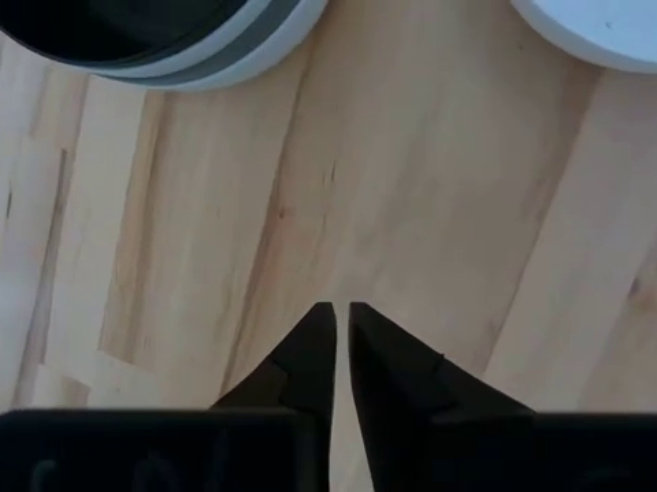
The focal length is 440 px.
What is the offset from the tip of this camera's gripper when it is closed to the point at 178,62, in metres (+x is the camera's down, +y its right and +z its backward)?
(-0.089, -0.060, -0.052)

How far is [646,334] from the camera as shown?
222 millimetres

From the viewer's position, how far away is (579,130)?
0.217 m

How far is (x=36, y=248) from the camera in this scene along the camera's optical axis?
0.956ft

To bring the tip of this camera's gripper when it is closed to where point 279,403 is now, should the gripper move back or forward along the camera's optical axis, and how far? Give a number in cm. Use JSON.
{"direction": "back", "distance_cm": 5.0}

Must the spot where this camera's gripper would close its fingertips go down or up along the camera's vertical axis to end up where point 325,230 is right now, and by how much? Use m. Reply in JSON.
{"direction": "up", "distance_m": 0.029}

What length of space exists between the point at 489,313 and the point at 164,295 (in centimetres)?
19.1

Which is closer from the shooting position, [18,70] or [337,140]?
[337,140]

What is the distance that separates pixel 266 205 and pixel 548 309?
0.521 feet

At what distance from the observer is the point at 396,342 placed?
0.082 meters

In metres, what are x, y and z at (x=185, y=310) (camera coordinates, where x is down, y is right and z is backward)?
(0.041, -0.090, -0.273)

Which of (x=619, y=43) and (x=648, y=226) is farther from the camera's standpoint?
(x=648, y=226)

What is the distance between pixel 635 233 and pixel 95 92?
0.309m

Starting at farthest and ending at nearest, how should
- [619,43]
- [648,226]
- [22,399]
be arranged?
[22,399], [648,226], [619,43]

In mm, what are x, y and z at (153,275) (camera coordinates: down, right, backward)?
(19, -111, -274)

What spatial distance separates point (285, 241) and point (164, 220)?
0.078 m

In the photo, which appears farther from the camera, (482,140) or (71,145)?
(71,145)

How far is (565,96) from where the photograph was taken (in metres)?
0.216

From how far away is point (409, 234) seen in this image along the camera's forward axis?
239 mm

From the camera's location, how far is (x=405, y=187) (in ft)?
0.775

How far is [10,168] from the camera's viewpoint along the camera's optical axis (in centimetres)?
28.8

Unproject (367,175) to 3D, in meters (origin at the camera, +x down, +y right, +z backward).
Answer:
(-0.038, 0.021, -0.240)

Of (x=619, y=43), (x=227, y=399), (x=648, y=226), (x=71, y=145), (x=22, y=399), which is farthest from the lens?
(x=22, y=399)

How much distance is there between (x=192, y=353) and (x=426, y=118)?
0.643 ft

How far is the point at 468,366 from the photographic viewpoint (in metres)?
0.241

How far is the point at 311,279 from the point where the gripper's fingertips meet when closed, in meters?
0.144

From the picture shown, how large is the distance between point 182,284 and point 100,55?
142mm
